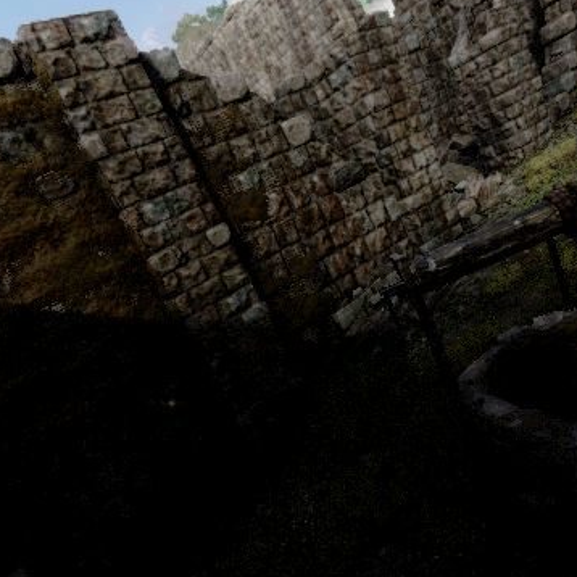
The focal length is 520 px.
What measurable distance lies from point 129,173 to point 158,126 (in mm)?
844

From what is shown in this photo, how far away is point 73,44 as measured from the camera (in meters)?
7.37

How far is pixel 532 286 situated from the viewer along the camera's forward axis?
7132mm

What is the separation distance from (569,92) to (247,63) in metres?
16.7

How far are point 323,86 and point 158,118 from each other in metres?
4.35

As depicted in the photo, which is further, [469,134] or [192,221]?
[469,134]

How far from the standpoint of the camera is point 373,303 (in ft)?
30.2

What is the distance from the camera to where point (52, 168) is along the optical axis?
725cm

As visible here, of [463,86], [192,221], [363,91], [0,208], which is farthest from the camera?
[463,86]

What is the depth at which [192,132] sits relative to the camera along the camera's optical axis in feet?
27.8

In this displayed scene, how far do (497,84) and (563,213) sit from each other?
11104 millimetres

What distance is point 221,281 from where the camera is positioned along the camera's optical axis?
315 inches

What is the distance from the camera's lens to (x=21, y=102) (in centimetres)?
719

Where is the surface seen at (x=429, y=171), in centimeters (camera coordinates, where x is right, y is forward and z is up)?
(291, 1098, 231)

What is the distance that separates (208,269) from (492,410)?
5242 millimetres

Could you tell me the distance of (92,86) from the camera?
7414mm

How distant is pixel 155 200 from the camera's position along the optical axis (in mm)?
7633

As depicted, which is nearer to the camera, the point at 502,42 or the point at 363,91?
the point at 363,91

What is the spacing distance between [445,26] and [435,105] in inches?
101

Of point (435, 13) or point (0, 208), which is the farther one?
point (435, 13)

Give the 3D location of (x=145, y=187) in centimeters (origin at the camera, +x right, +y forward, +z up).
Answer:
(-195, 759, 132)

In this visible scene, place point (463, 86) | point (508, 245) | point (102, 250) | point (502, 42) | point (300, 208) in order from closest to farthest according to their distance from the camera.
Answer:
point (508, 245), point (102, 250), point (300, 208), point (502, 42), point (463, 86)

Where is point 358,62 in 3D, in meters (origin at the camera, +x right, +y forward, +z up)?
(1.32, 10.23, 4.03)
